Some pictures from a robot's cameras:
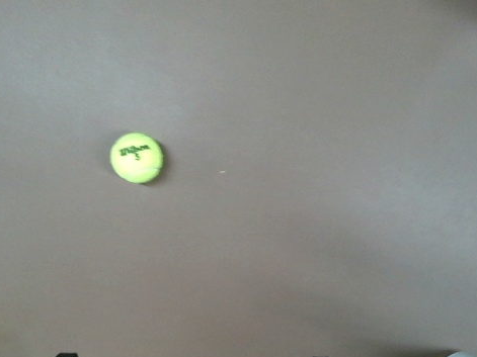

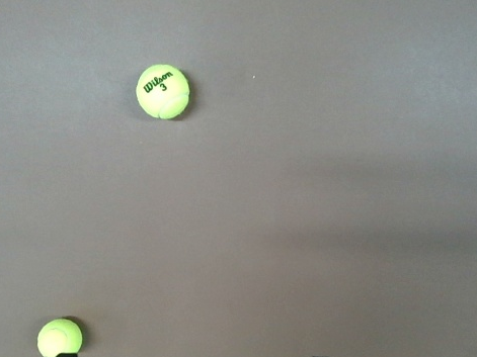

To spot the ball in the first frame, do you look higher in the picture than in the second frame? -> No
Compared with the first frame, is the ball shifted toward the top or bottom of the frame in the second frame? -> Top
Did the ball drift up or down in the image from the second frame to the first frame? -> Down
